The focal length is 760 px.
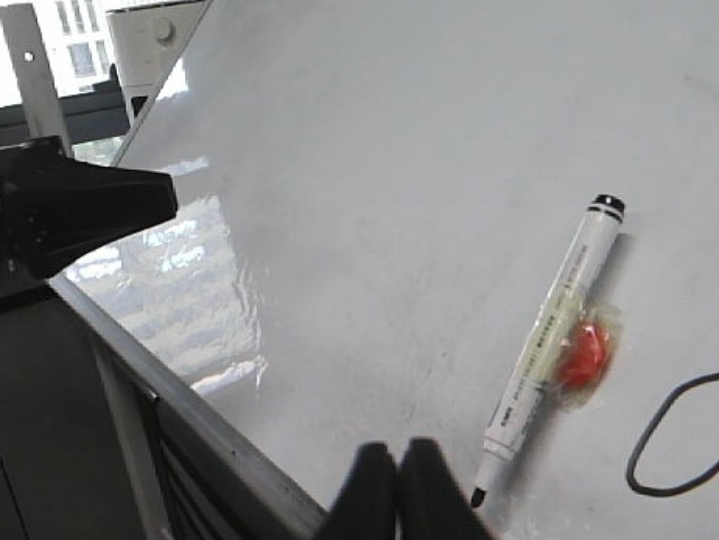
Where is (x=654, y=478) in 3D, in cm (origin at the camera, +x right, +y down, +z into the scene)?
(10.6, 7.5, 26.8)

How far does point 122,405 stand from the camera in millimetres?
1002

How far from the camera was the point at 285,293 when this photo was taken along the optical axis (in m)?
0.515

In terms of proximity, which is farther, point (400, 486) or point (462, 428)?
point (462, 428)

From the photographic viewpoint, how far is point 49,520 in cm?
108.0

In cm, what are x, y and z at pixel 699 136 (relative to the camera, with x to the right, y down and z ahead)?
(14.6, -5.7, 32.3)

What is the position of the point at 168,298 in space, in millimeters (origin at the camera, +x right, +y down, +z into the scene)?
(-160, 24, 650)

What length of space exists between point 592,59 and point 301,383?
0.794ft

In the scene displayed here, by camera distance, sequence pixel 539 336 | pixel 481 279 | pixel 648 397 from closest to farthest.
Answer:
1. pixel 648 397
2. pixel 539 336
3. pixel 481 279

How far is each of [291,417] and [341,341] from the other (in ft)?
0.173

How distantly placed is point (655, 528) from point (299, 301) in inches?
11.27

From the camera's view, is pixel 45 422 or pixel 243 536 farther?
pixel 45 422

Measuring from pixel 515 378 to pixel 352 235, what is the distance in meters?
0.206

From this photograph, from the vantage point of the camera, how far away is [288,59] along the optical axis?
0.697 meters

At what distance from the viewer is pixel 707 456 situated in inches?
10.15

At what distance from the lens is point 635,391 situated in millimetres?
290

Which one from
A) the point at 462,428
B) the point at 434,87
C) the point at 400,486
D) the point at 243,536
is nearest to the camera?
the point at 400,486

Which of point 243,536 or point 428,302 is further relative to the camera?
point 243,536

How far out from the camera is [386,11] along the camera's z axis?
596 mm

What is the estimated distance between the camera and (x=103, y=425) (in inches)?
42.79

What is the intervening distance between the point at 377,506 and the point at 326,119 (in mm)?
521

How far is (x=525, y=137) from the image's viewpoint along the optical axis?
1.330ft

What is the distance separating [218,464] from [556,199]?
26.3 centimetres
